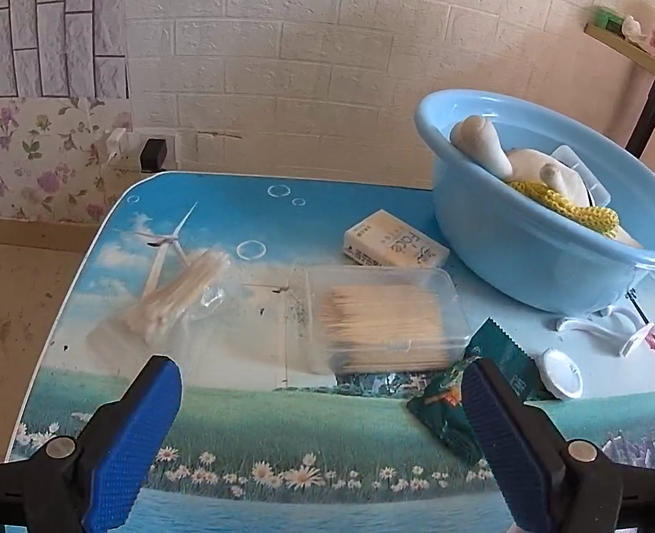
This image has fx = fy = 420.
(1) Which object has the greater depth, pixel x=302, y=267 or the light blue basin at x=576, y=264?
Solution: I'd go with pixel x=302, y=267.
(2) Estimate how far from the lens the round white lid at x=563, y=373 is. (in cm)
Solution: The round white lid at x=563, y=373 sits about 23.0 centimeters away.
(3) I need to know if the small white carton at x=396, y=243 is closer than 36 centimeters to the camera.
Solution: yes
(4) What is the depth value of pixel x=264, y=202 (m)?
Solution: Close to 0.342 meters.
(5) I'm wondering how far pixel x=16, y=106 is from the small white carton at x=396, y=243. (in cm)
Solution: It comes to 90.8 centimeters.
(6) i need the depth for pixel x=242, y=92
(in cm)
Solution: Its depth is about 72.6 centimeters.
